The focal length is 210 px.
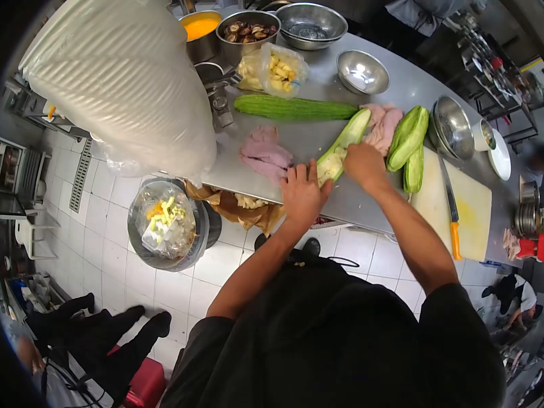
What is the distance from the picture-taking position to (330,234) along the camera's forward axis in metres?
1.367

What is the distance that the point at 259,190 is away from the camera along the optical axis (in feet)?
1.625

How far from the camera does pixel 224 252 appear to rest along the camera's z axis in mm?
1314

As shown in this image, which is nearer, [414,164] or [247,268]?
[247,268]

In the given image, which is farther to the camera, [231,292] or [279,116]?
[279,116]

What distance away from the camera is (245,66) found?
17.81 inches

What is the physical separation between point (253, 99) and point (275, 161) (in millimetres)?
182

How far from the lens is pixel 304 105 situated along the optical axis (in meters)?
0.488

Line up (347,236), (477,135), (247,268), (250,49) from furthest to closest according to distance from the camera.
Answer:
(347,236)
(477,135)
(250,49)
(247,268)

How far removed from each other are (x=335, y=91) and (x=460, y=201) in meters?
0.542

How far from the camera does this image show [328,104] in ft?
1.627

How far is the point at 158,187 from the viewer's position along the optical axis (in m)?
0.823

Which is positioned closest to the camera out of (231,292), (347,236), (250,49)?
(231,292)

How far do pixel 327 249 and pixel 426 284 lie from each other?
43.38 inches

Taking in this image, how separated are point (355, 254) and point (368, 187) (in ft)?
3.738

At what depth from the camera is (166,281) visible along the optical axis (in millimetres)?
1262

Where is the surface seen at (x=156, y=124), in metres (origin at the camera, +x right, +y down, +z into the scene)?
(-0.138, -0.092, 0.205)

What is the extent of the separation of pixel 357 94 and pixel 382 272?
1277 millimetres

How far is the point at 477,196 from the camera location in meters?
0.463

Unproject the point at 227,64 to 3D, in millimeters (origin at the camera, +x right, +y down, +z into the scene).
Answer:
(-147, -421, 519)

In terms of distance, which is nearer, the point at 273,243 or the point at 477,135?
the point at 273,243

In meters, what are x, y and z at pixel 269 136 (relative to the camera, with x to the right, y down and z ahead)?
(-0.008, -0.162, 0.485)

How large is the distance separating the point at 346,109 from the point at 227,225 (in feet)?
3.439
